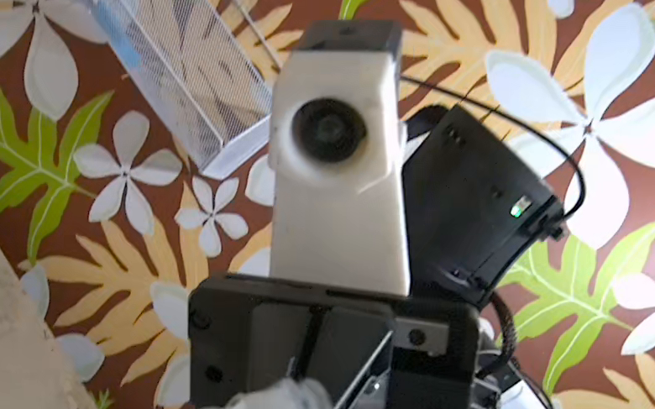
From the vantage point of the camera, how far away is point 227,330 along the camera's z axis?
191 millimetres

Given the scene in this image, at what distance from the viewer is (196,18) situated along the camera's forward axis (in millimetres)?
750

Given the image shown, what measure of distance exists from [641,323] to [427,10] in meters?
0.455

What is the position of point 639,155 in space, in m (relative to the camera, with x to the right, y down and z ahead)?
(0.369, -0.045, 0.767)

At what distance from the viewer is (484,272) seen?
0.268 m

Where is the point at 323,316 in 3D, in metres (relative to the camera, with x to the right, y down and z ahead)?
(-0.002, 0.034, 0.177)

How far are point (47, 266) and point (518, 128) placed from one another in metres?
0.638

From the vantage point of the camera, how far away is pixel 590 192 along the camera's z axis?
76.3cm

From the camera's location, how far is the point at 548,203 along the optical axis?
0.263m

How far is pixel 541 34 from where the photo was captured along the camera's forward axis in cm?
76.5

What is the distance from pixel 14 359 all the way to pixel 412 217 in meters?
0.503

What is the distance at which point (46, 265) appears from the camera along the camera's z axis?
73.7 cm

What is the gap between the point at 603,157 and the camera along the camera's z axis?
76.4 centimetres

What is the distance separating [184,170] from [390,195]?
23.93 inches

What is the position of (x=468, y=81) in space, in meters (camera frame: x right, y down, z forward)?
(0.164, -0.133, 0.759)

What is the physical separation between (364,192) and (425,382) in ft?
0.211

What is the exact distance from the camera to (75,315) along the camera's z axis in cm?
73.6
